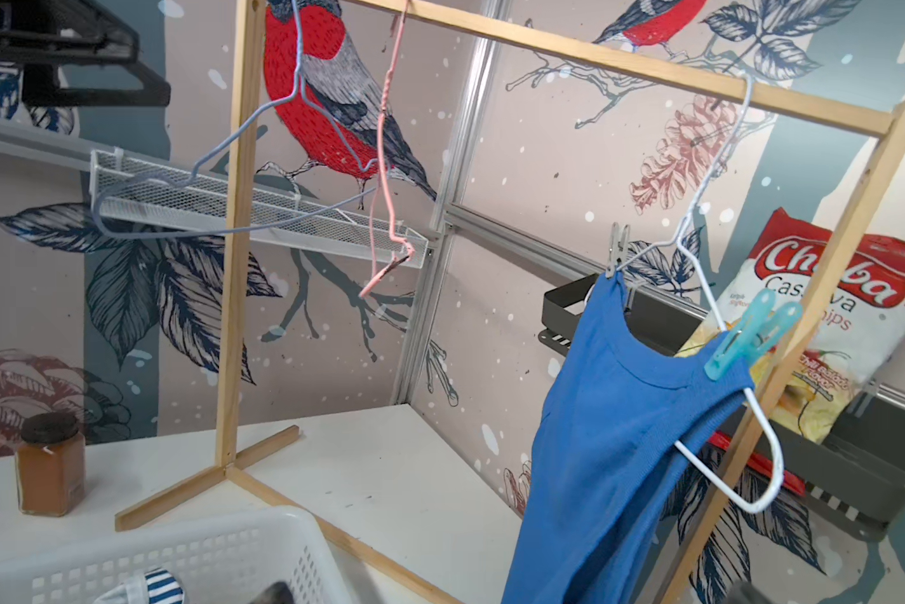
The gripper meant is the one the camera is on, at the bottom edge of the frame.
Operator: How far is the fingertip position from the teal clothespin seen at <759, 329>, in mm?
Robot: ~211 mm
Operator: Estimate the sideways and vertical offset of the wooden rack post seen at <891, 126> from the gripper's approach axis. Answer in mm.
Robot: right 264 mm / up 90 mm
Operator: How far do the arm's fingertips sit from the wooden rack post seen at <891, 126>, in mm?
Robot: ~388 mm
